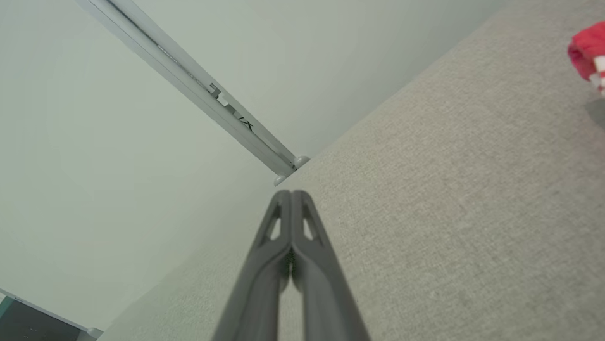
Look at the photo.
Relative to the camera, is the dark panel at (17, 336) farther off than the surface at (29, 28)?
yes
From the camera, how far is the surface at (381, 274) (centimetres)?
Estimated at 21.4 cm.
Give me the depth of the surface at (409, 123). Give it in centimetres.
Close to 31.5 cm.
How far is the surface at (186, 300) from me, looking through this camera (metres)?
It's roughly 0.399 m from the lens.
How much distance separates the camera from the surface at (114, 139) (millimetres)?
Estimated at 703 mm.
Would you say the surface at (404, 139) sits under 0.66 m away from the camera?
yes
